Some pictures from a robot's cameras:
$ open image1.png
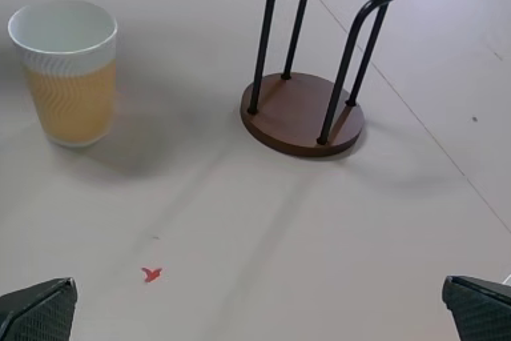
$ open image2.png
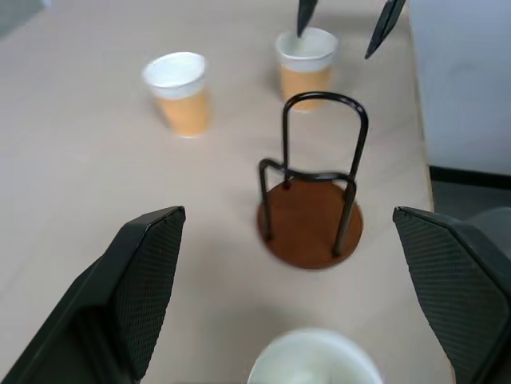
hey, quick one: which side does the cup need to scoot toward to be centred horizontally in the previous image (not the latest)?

right

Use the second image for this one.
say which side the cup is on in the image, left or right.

left

